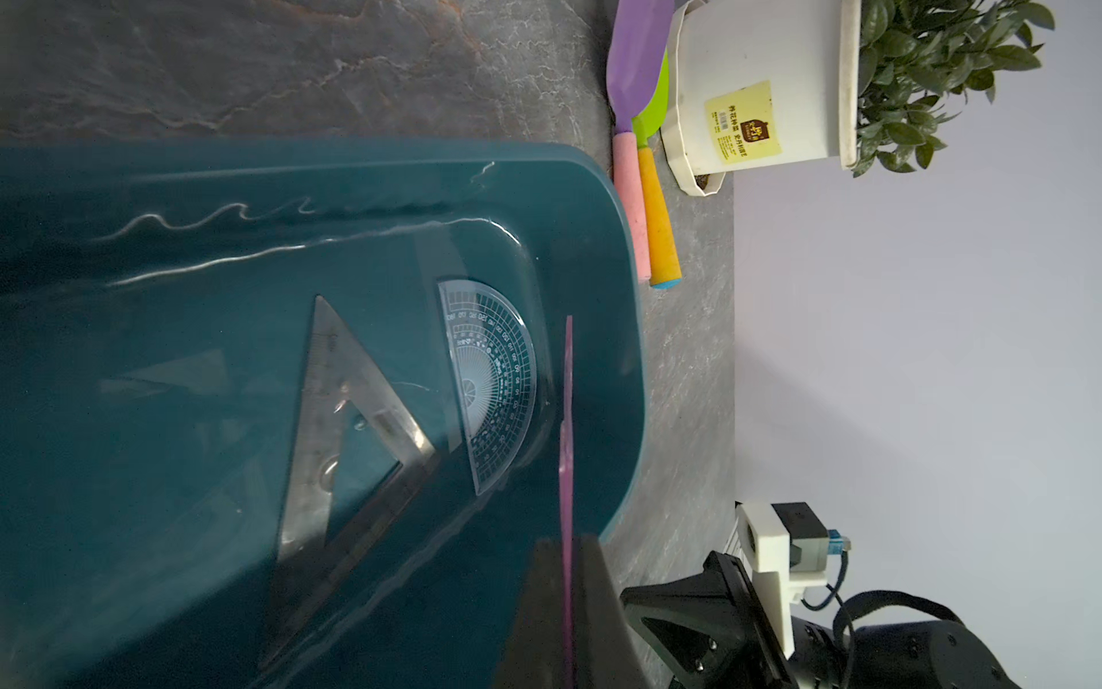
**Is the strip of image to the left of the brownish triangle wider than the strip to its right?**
no

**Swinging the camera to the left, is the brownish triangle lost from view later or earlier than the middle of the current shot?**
later

